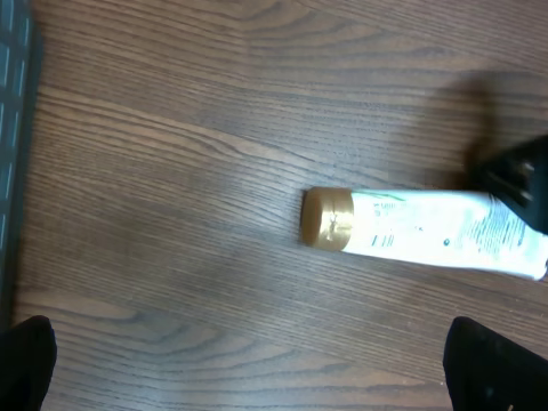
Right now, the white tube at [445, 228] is 24.0 centimeters from the gripper tips.
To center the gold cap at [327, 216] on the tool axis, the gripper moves 6.3 centimeters right and 5.7 centimeters down.
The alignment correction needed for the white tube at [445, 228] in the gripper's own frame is 15.3 centimeters right and 6.5 centimeters down.
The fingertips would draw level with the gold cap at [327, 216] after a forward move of 17.6 centimeters.
